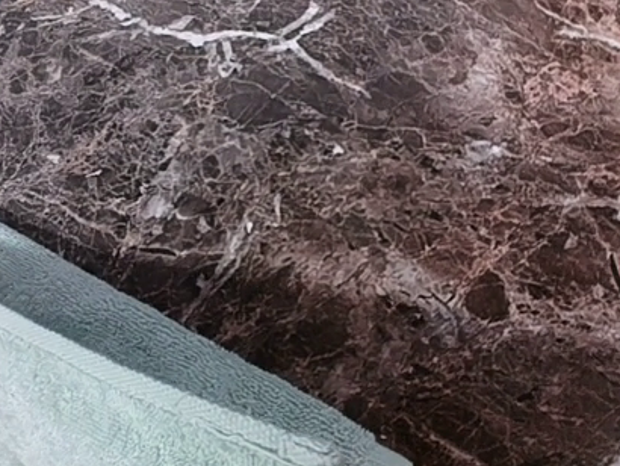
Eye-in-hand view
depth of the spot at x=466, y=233 7.0 inches
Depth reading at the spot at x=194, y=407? 7.0 inches
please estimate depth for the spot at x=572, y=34 7.5 inches
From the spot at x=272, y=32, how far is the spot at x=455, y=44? 3.2 inches
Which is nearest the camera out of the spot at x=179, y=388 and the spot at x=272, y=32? the spot at x=179, y=388
